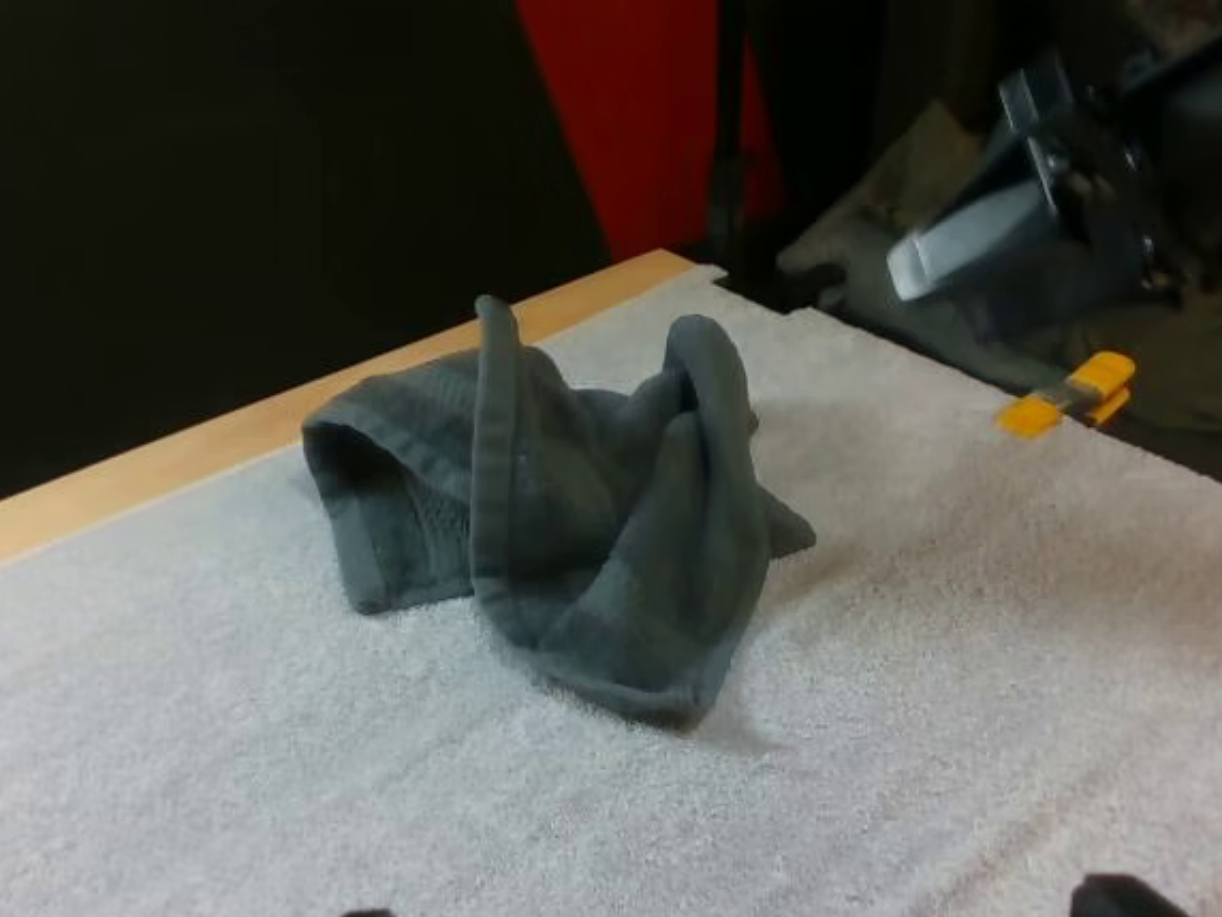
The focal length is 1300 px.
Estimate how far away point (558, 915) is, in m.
0.457
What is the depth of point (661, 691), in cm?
53.9
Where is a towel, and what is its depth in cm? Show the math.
Location: (605, 522)
Opposite edges: (347, 391), (769, 557)
Apparent size = sqrt((769 - 347)^2 + (557 - 391)^2) = 453 px
Actual size: about 21.7 cm
Distance from the camera = focal length * actual size / apparent size = 1300 * 21.7 / 453 = 62.3 cm
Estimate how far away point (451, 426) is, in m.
0.599
